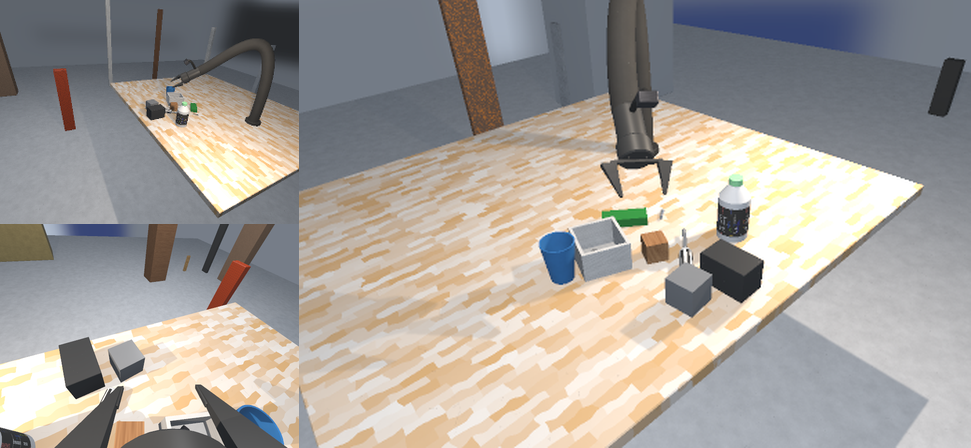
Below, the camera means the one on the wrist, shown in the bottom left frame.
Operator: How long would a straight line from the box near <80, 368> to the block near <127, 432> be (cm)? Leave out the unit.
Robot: 14.0
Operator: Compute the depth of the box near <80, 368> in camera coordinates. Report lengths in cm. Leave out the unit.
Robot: 25.8
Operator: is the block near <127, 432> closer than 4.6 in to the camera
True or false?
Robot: False.
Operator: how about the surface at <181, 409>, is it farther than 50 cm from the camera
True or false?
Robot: False.
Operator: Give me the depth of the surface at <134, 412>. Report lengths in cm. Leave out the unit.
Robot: 27.9
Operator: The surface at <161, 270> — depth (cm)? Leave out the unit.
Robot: 220.5
